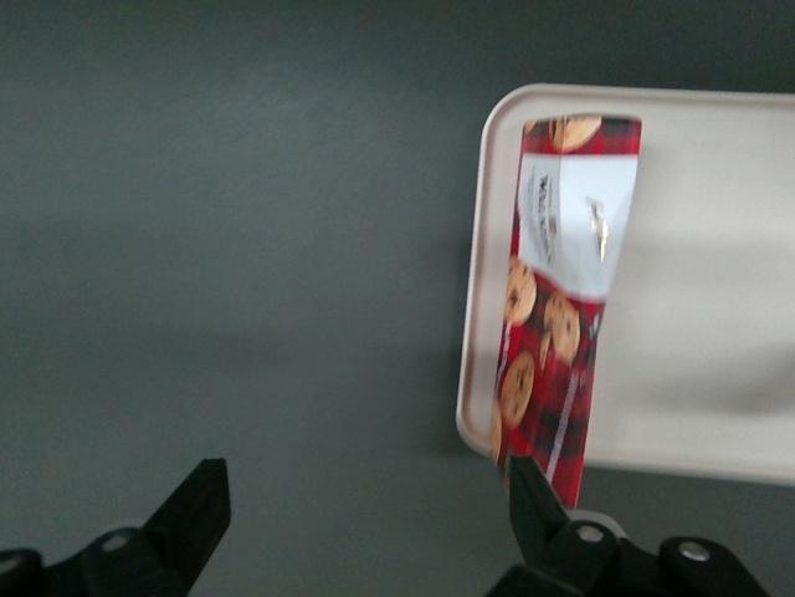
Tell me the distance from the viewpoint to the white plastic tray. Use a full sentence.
The white plastic tray has a depth from the camera of 13.7 inches.
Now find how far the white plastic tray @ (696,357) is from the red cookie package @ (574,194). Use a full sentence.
The white plastic tray @ (696,357) lies at a distance from the red cookie package @ (574,194) of about 7.7 inches.
